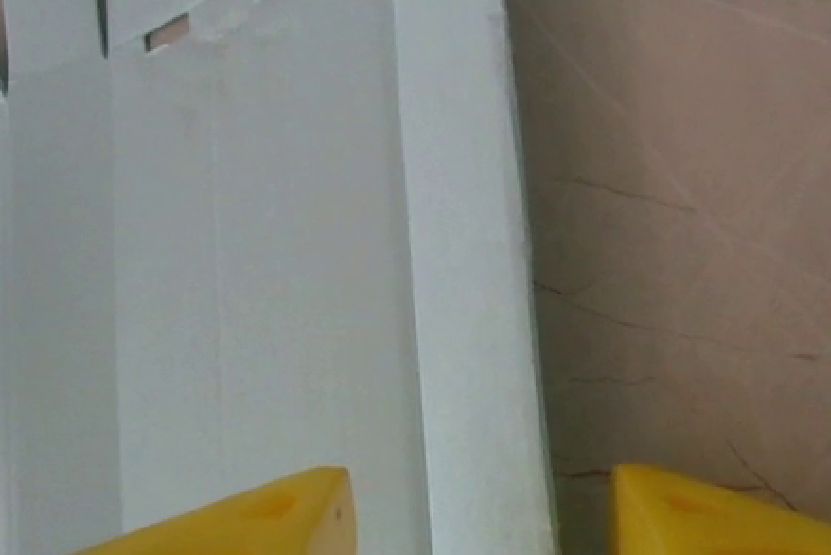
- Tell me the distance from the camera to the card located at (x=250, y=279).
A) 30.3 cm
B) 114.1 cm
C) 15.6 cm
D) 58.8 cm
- C)
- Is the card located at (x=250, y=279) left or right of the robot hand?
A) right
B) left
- B)
